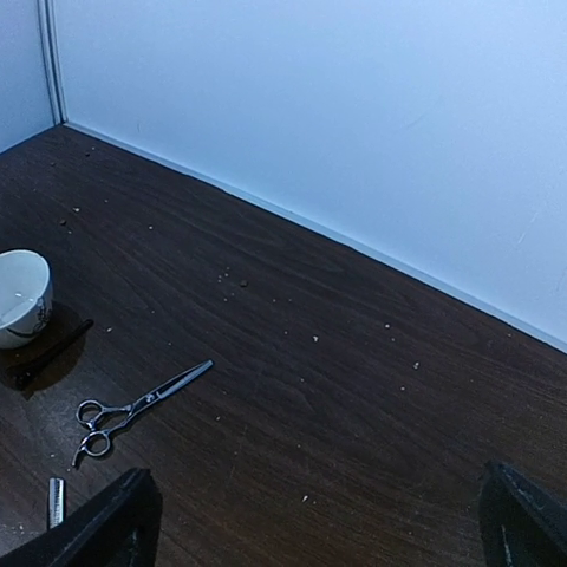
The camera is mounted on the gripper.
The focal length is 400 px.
Q1. 0.3 m forward along the gripper axis — would that still leave it short of the slim dark stick near column 25, row 372?
A1. Nope.

Q2. Which way should I jog the tool to line it up with the slim dark stick near column 25, row 372, left or right? Use a full sentence.
A2. In the photo, the slim dark stick near column 25, row 372 is found to the left of the gripper.

